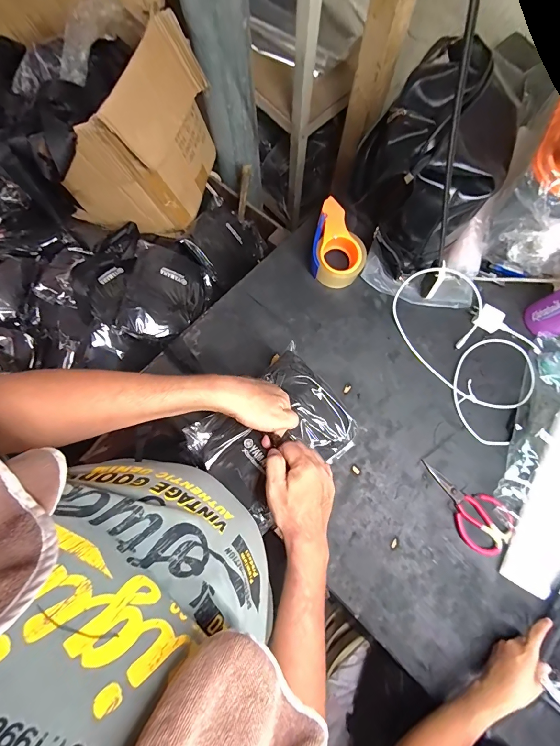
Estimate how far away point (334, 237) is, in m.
0.657
